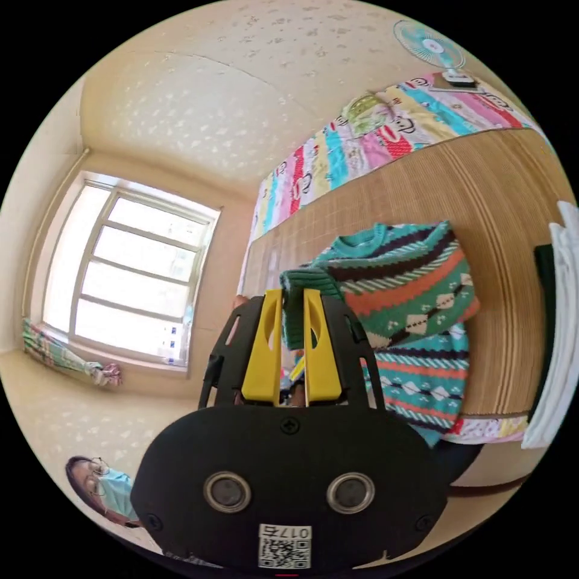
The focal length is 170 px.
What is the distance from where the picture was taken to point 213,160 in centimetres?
133.7

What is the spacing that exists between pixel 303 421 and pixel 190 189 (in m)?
2.33

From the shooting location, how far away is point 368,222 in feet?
1.82

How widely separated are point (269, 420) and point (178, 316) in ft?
6.62

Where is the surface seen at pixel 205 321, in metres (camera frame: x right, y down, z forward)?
(-0.899, 0.271, 1.650)

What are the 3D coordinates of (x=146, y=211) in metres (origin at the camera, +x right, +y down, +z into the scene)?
(-1.756, -1.030, 1.476)

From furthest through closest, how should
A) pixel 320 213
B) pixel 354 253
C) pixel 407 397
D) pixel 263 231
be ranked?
pixel 263 231 → pixel 320 213 → pixel 354 253 → pixel 407 397

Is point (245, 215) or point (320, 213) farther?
point (245, 215)

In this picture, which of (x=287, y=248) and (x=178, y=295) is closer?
(x=287, y=248)

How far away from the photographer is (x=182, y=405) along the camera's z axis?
1.30m

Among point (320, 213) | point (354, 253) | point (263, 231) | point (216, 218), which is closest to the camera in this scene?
point (354, 253)

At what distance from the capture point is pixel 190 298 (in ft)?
5.52

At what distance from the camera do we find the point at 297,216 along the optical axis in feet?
3.07

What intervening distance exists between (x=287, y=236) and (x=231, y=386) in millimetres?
989

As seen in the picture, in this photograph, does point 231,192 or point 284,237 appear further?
point 231,192

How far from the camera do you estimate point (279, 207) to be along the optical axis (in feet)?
3.76

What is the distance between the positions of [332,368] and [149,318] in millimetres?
2070

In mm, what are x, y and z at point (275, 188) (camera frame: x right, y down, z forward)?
(-128, -921, 1290)

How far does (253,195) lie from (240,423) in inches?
88.74

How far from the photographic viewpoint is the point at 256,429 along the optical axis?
0.04 meters

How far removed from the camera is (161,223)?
1580 mm

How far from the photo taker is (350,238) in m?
0.60

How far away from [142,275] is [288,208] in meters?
1.70
